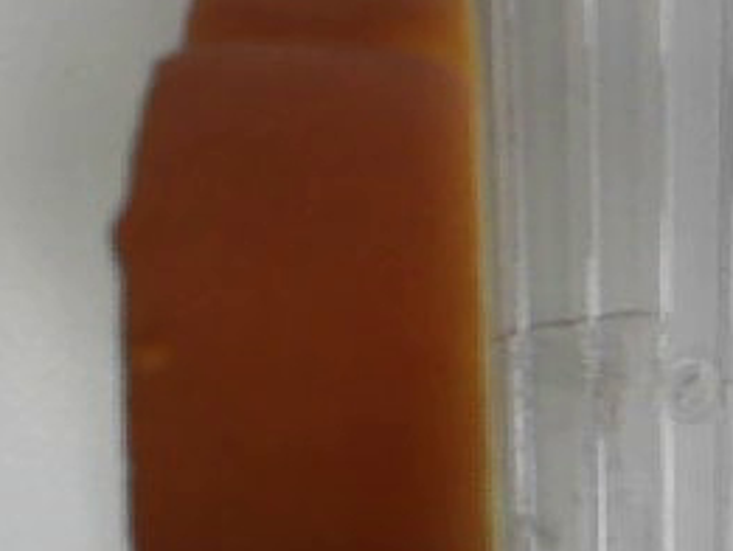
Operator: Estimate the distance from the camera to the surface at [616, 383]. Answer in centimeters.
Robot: 22 centimeters from the camera.
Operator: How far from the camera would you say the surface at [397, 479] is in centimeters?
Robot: About 7 centimeters from the camera.
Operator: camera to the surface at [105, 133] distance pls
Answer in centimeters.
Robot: It's 20 centimeters away.
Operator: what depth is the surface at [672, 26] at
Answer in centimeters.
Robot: The camera is 20 centimeters from the surface at [672, 26].
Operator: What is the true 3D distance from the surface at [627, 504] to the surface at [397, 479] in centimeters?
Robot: The distance is about 16 centimeters.
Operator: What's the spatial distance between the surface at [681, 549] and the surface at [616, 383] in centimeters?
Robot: 3 centimeters or so.
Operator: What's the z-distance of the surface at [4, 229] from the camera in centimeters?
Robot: Roughly 20 centimeters.
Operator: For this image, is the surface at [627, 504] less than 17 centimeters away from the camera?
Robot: No.
